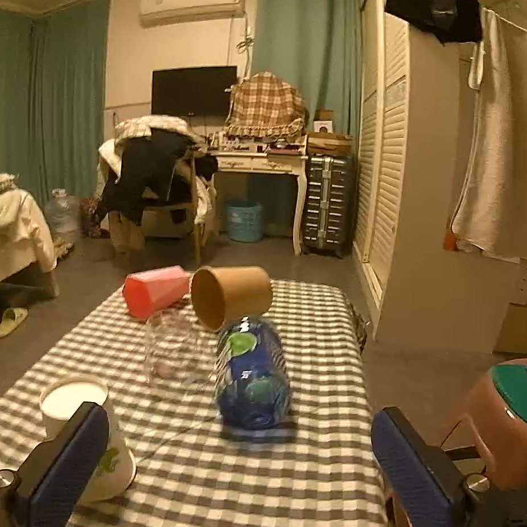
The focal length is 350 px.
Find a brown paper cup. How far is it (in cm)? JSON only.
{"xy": [224, 293], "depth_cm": 43.7}
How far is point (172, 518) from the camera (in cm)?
22.2
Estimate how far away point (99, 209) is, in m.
1.989
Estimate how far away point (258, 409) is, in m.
0.299
